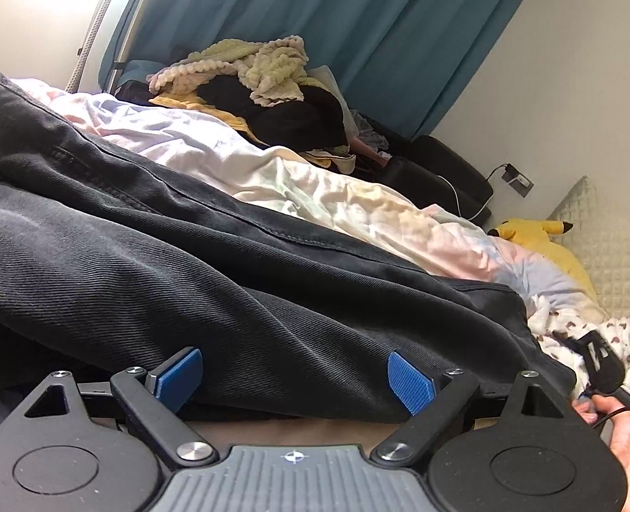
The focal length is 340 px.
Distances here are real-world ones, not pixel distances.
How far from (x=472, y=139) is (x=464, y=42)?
1.899 ft

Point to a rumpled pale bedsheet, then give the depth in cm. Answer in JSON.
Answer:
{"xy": [322, 186], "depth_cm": 49.1}

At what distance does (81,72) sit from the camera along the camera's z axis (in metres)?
0.84

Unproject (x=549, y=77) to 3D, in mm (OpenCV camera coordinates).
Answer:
(1218, -925, 1261)

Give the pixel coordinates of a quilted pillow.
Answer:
[612, 249]

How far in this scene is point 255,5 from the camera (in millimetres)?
1105

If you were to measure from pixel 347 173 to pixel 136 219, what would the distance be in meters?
1.12

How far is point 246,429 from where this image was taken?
0.550 feet

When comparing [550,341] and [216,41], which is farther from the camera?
[216,41]

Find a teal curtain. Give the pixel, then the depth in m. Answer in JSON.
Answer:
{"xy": [344, 22], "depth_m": 1.267}

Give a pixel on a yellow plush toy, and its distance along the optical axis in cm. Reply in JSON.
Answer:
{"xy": [531, 236], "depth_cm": 92.3}

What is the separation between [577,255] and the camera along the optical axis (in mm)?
1051

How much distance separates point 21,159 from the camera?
15.6cm

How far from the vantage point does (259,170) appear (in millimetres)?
417

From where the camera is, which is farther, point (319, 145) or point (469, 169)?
point (469, 169)

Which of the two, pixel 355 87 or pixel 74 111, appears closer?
pixel 74 111

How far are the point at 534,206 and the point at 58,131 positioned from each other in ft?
5.48

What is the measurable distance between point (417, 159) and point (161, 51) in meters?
1.38

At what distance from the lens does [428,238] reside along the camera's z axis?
54.6 cm

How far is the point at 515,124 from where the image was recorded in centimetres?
144.0

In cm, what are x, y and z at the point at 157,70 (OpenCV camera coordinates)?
(-55.2, -68.1, 100.3)
